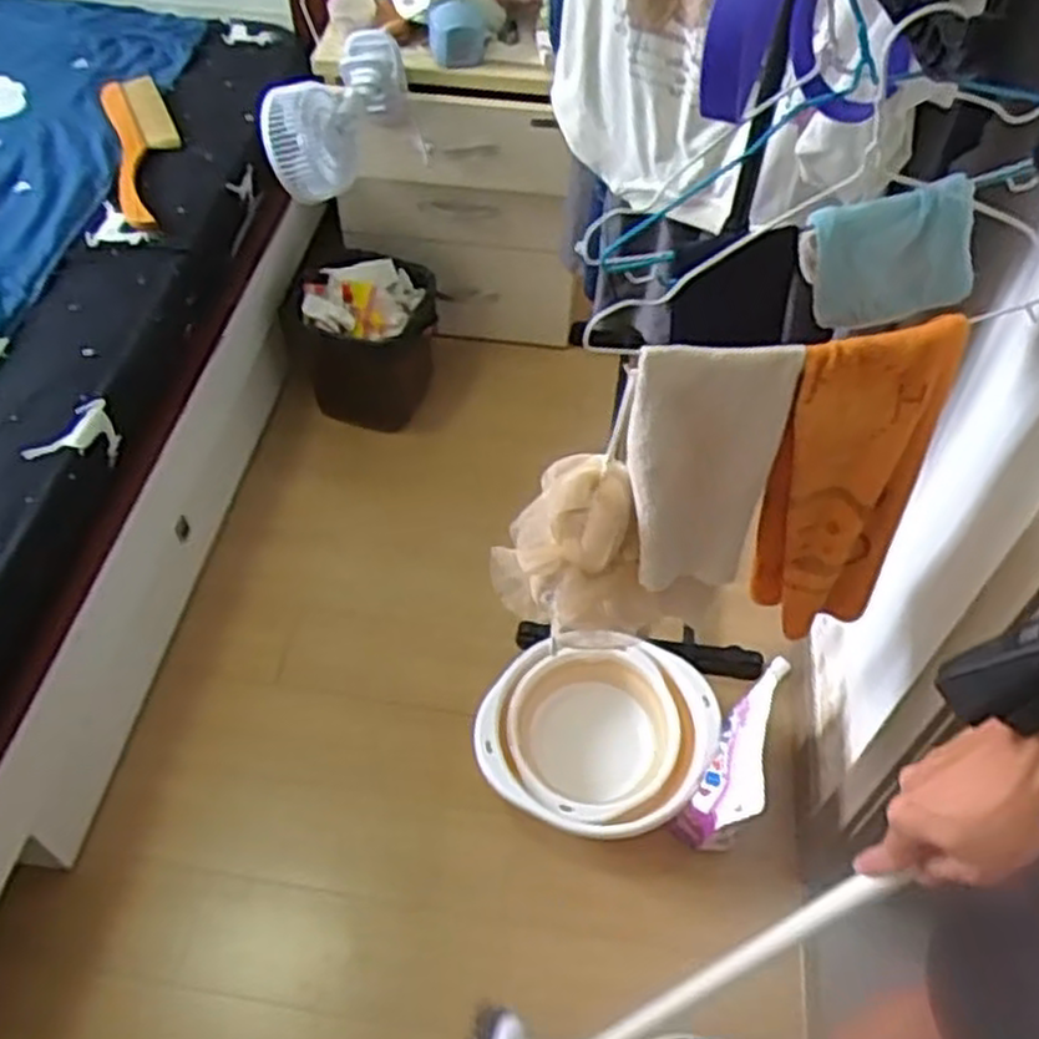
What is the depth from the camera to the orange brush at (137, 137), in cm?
153.3
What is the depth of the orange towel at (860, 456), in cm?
85.9
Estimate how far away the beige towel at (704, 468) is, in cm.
80.8
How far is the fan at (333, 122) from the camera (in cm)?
141.6
